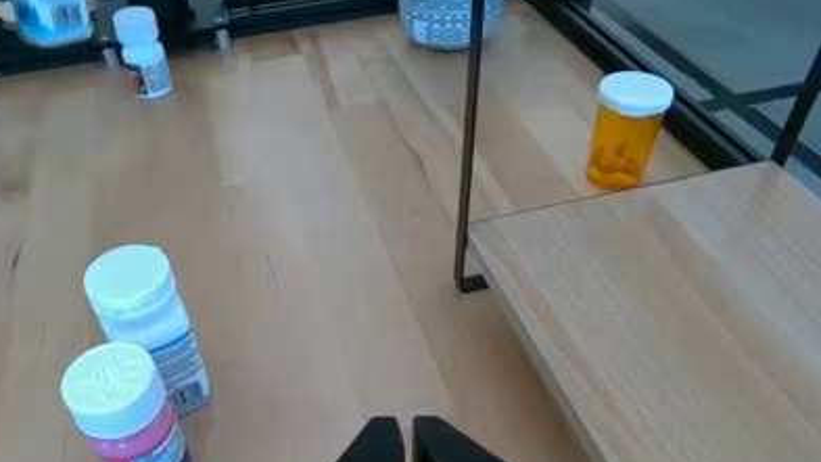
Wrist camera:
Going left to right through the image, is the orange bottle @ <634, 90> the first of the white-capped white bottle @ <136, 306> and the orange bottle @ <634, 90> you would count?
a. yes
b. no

b.

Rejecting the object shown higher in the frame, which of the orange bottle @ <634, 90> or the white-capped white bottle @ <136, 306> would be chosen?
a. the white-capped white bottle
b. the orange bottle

a.

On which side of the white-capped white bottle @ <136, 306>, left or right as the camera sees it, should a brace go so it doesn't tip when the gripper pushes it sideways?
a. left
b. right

a.

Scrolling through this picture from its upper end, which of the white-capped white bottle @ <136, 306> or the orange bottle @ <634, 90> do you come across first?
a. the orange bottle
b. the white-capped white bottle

a.

